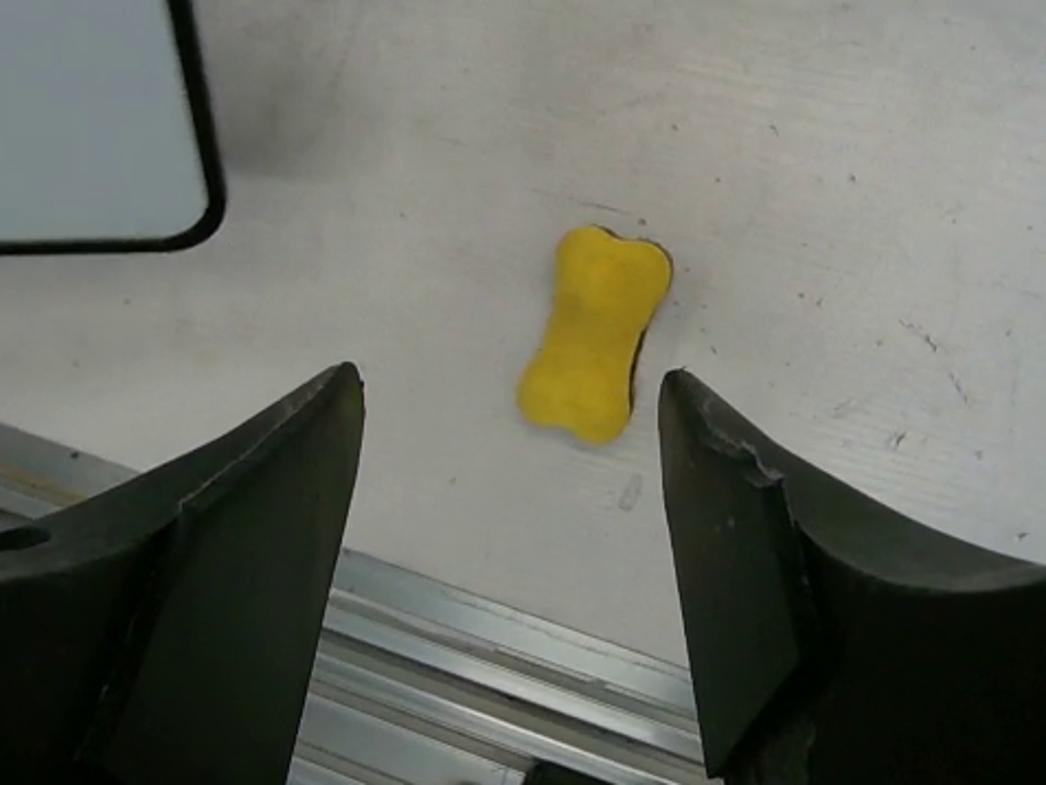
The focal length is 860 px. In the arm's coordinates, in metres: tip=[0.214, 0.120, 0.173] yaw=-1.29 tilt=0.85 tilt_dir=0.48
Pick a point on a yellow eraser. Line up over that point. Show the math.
Yellow eraser: pixel (595, 330)
Spot straight below the gripper: (618, 315)
Error right in the image ≈ -0.009 m
Error up in the image ≈ -0.005 m
Image right, in the arm's axes = (cos(yaw), sin(yaw)) = (cos(-1.29), sin(-1.29)) = (0.277, -0.961)
Image up, in the arm's axes = (-sin(yaw), cos(yaw)) = (0.961, 0.277)
Move = error right × image right + error up × image up = -0.009 × (0.277, -0.961) + (-0.005) × (0.961, 0.277) = (-0.007, 0.007) m
New position = tip + move = (0.214, 0.120) + (-0.007, 0.007) = (0.207, 0.127) m
Distance to move = √((-0.007)² + 0.007²) = 0.010 m
Lined up before the move (within 0.02 m)? 0.010 < 0.02, so yes
